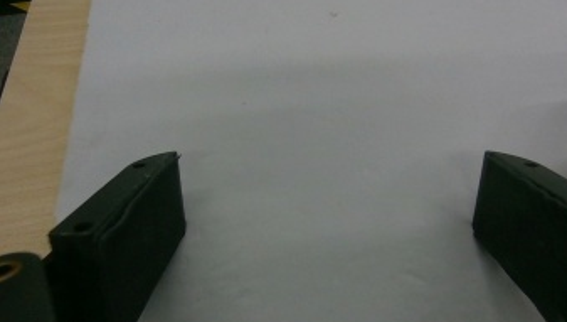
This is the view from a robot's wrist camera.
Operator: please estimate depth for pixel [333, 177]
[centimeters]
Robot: Pixel [333, 177] is at a depth of 10.1 centimeters.
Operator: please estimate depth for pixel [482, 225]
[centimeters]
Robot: Pixel [482, 225] is at a depth of 8.4 centimeters.
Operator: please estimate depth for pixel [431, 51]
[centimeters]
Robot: Pixel [431, 51] is at a depth of 13.0 centimeters.
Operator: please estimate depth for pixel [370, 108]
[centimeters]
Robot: Pixel [370, 108] is at a depth of 12.0 centimeters.
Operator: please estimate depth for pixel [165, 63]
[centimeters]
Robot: Pixel [165, 63] is at a depth of 13.3 centimeters.
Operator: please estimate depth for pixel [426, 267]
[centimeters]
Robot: Pixel [426, 267] is at a depth of 8.4 centimeters.
